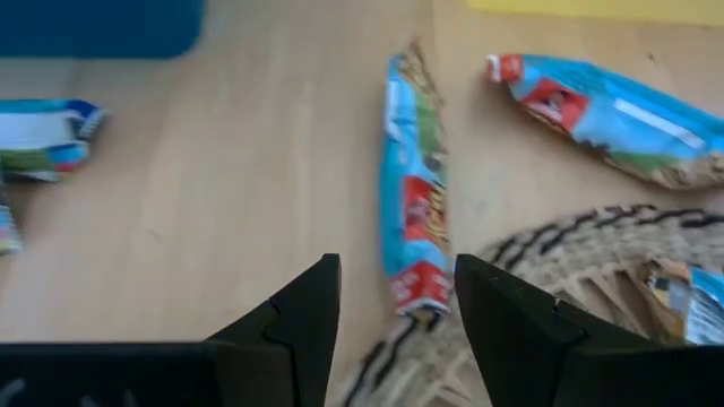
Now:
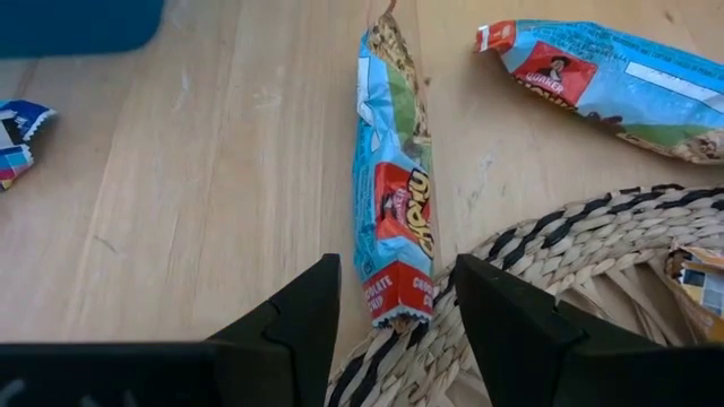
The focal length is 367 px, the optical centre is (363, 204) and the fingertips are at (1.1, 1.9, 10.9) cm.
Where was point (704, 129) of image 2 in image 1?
[676, 160]
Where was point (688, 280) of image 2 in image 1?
[657, 286]
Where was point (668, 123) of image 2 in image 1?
[647, 153]
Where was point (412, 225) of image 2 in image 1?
[432, 230]
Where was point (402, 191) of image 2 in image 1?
[424, 200]
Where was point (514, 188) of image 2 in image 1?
[515, 201]
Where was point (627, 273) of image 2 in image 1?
[608, 278]
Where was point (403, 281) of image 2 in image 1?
[426, 277]
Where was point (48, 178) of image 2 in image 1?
[99, 171]
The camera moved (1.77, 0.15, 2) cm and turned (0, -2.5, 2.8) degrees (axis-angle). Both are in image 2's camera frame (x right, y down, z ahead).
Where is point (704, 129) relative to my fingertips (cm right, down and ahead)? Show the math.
Match in image 1: (676, 160)
Lens distortion: small
With the camera's turn undone = (676, 160) rotated by (0, 2.5, -2.8) degrees = (702, 142)
Shift in y = 142 - 129 = 13 px
Pixels from centre = 142 - 204 = -62 px
Depth = (focal length * move down - pixels from centre * move ahead) / shift = (367 * 0.15 - (-62) * 2) / 13 = (55.05 - (-124)) / 13 = 179.05 / 13 = 13.8 cm
Right of the camera ≈ 13.0 cm
Down from the camera ≈ -2.9 cm
From the fingertips = (right, down, depth) - fingertips = (13.0, -2.9, 13.8) - (1.1, 1.9, 10.9) = (11.9, -4.8, 2.9) cm
Would closing now pinch that exact spot? no
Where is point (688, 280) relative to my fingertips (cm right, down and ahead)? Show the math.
Match in image 1: (657, 286)
Lens distortion: small
With the camera's turn undone = (657, 286) rotated by (0, 2.5, -2.8) degrees = (688, 274)
Shift in y = 274 - 280 = -6 px, too small to triangulate
Depth ≈ 12.1 cm
Right of the camera ≈ 10.9 cm
Down from the camera ≈ 2.6 cm
From the fingertips = (right, down, depth) - fingertips = (10.9, 2.6, 12.1) - (1.1, 1.9, 10.9) = (9.8, 0.7, 1.2) cm
Would closing now pinch that exact spot? no
